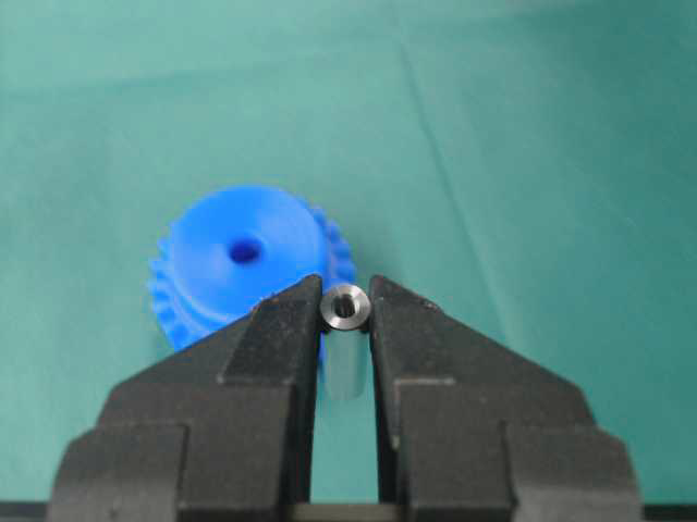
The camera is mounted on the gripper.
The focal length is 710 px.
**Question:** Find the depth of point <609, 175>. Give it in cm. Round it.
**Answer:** around 33 centimeters

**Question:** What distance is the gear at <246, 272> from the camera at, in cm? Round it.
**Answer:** around 26 centimeters

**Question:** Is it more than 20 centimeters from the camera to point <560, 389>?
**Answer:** no

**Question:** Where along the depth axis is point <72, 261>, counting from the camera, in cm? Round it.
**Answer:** around 31 centimeters

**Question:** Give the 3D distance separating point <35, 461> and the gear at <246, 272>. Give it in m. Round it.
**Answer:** around 0.11 meters

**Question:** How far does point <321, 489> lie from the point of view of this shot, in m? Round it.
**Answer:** around 0.26 meters

